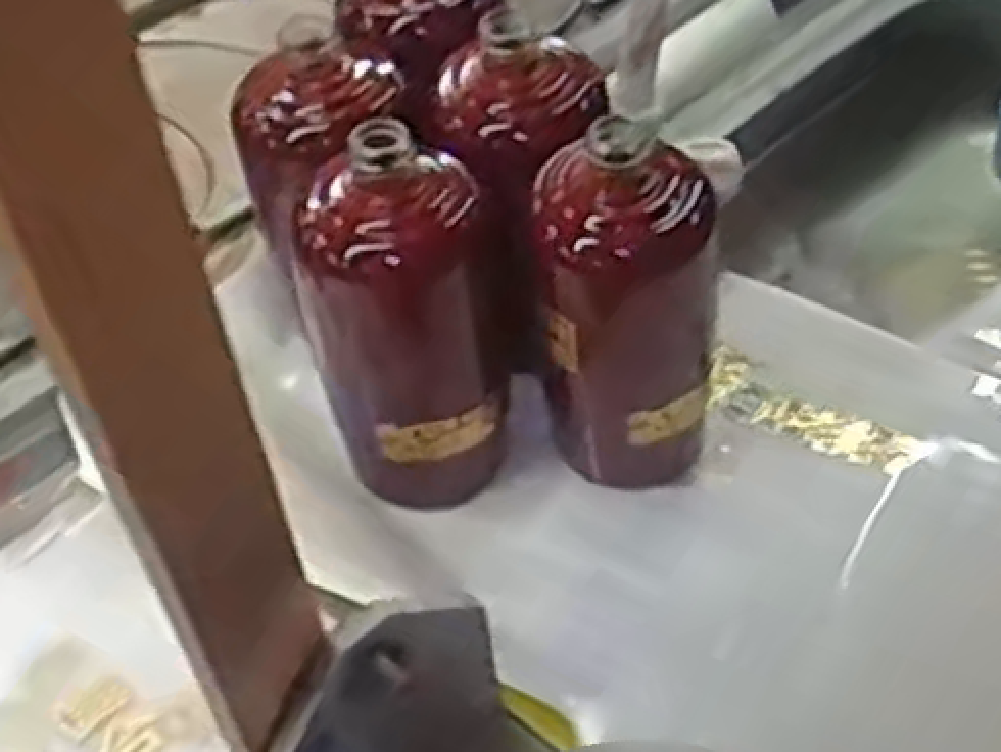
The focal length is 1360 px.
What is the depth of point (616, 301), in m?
0.569
